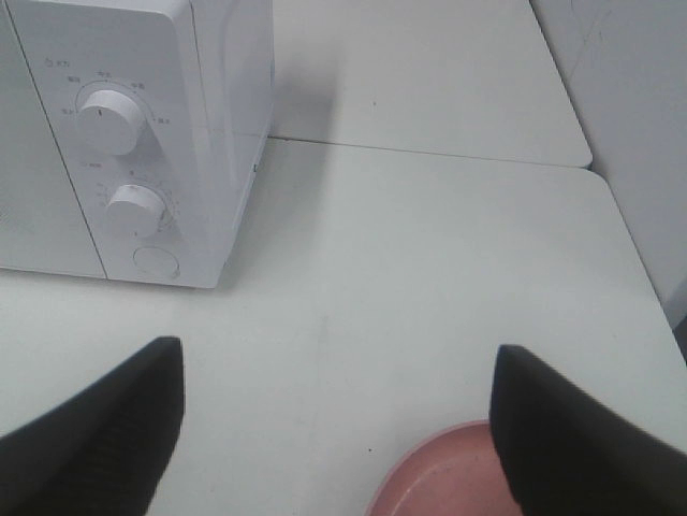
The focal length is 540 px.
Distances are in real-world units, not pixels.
The segment joining the point at [461, 342] and the point at [135, 280] has a length of 10.7 inches.
The segment joining the point at [661, 303] and the point at [395, 161] has a length of 11.7 inches.
The segment joining the point at [458, 149] and the point at [519, 44] has a length of 11.9 inches.
The camera sees the point at [461, 342] at a depth of 17.6 inches.
From the lens, the point at [135, 280] is about 17.4 inches away.
From the lens, the point at [395, 161] is about 24.0 inches away.
